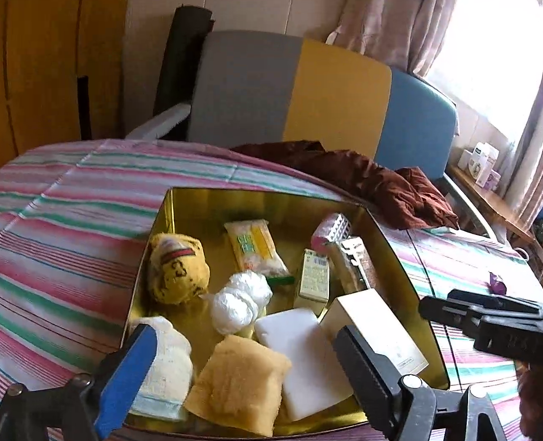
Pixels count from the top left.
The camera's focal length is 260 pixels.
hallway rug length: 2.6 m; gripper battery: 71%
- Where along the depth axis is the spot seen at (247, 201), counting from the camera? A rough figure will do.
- 342 millimetres
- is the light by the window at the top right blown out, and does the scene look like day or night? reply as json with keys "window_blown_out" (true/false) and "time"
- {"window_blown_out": true, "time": "day"}
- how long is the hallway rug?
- the hallway rug is 2.6 m long.
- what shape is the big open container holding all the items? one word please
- rectangular
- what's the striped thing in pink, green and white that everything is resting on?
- a bed with a striped cover
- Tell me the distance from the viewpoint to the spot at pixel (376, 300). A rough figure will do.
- 221 millimetres
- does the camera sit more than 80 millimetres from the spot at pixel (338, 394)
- Yes
